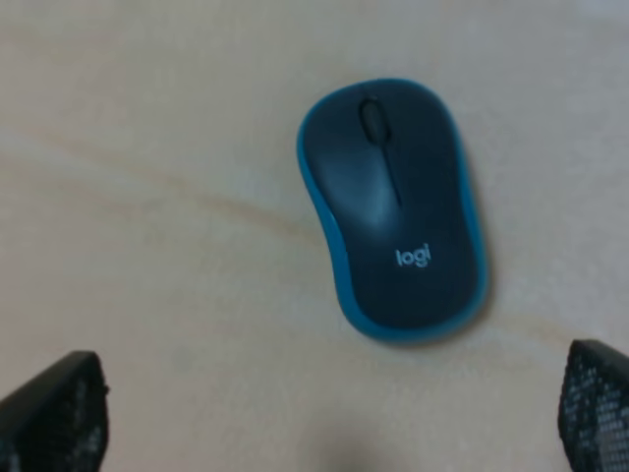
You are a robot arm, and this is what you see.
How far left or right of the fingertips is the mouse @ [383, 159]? right by 0.02 metres
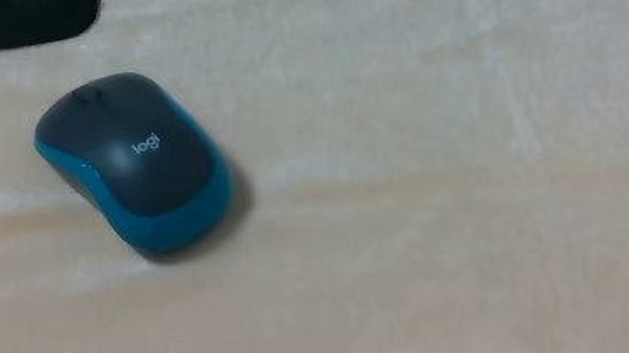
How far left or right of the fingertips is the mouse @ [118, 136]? left by 0.07 metres
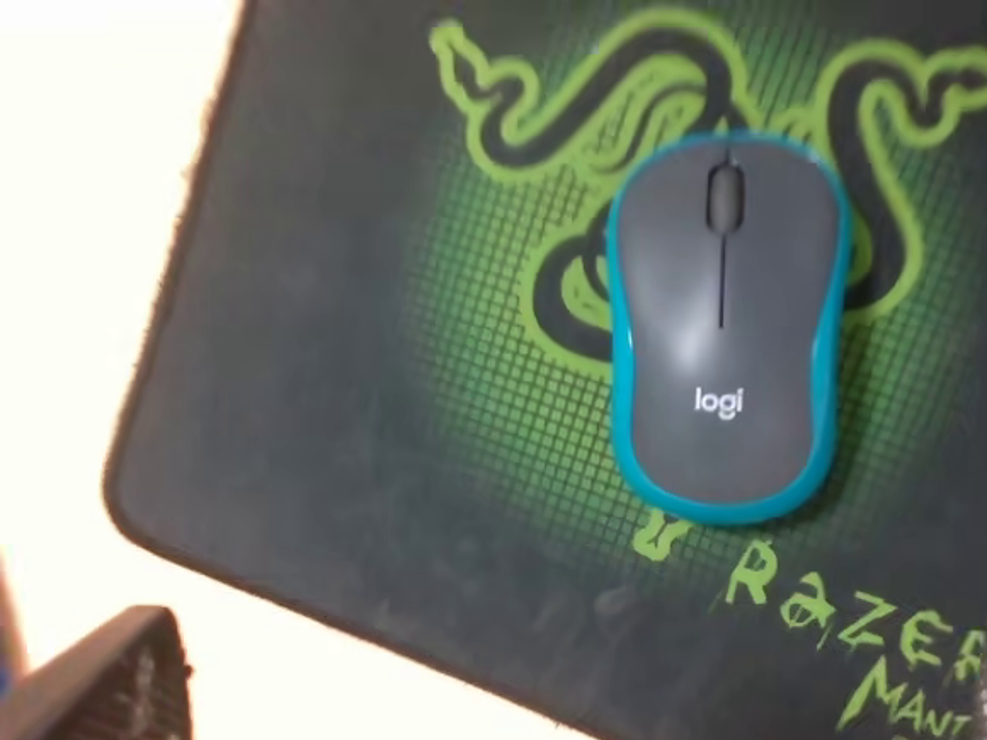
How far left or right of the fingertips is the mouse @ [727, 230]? right by 0.04 metres
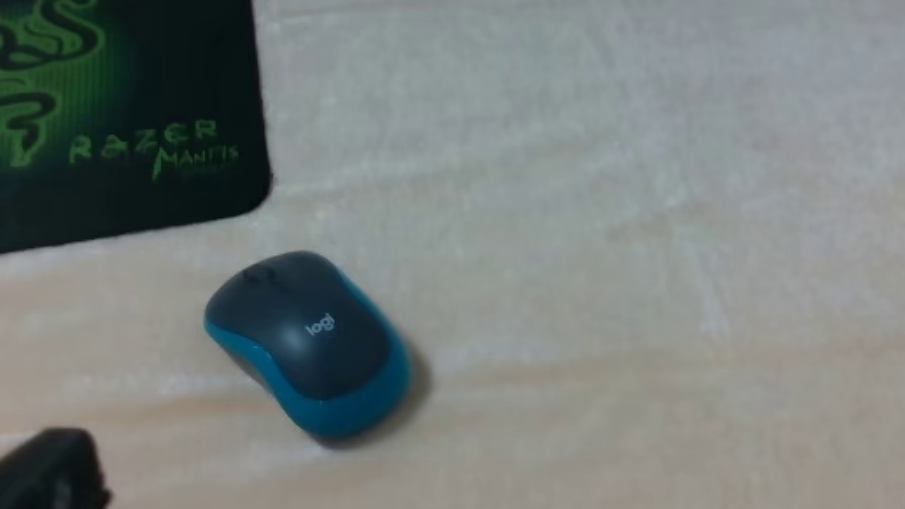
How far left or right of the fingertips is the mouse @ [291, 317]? left by 0.07 metres
